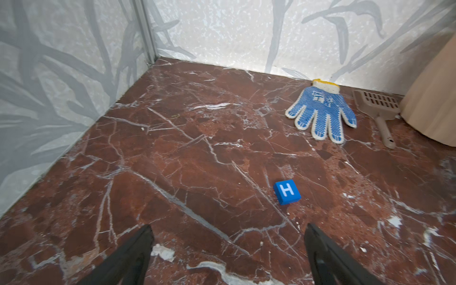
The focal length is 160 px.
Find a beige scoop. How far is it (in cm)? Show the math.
Pixel: (379, 106)
Edge pixels: (374, 119), (397, 102)
Size in pixels = √((397 - 374)² + (119 - 102)²) = 29 px
Actual size ≈ 7.0 cm
Distance = focal length · actual size / size in pixels = 160 · 7.0 / 29 = 38.6 cm
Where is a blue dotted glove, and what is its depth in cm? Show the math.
Pixel: (320, 106)
Edge pixels: (299, 95), (342, 131)
Size in pixels = √((342 - 299)² + (131 - 95)²) = 56 px
Actual size ≈ 12.6 cm
Distance = focal length · actual size / size in pixels = 160 · 12.6 / 56 = 36.0 cm
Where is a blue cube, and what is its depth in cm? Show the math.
Pixel: (285, 189)
Edge pixels: (276, 195), (297, 188)
Size in pixels = √((297 - 276)² + (195 - 188)²) = 22 px
Actual size ≈ 3.4 cm
Distance = focal length · actual size / size in pixels = 160 · 3.4 / 22 = 24.7 cm
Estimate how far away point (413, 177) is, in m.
0.291
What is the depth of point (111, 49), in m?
0.410
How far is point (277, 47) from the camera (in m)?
0.476
